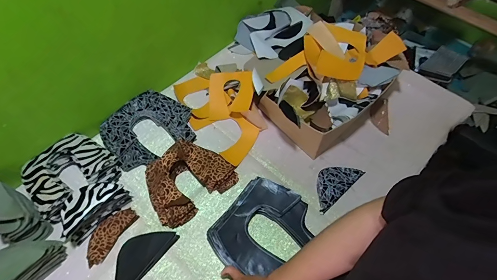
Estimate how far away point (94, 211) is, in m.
0.533
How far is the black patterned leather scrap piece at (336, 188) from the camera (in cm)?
64.7
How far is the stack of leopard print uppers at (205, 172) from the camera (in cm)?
62.2
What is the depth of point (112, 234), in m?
0.563
